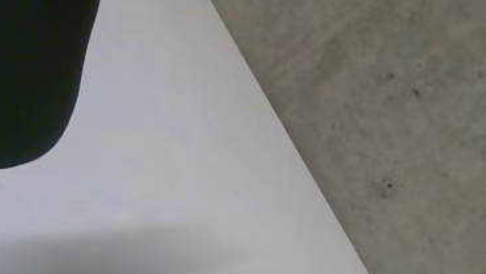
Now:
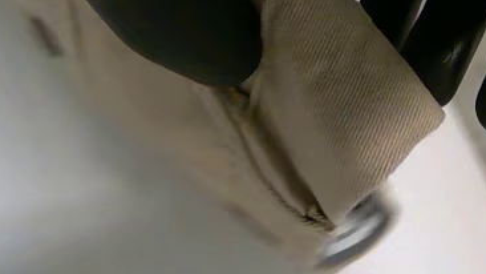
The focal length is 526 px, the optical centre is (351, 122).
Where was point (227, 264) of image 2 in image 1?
out of view
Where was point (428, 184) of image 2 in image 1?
out of view
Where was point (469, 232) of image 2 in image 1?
out of view
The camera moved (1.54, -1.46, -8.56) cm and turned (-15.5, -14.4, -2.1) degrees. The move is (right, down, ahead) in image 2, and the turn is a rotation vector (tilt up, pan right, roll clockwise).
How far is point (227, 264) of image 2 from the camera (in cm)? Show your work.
In image 1: out of view, so can't triangulate
Depth ≈ 31.9 cm
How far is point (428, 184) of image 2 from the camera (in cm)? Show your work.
In image 1: out of view, so can't triangulate
Depth ≈ 56.3 cm
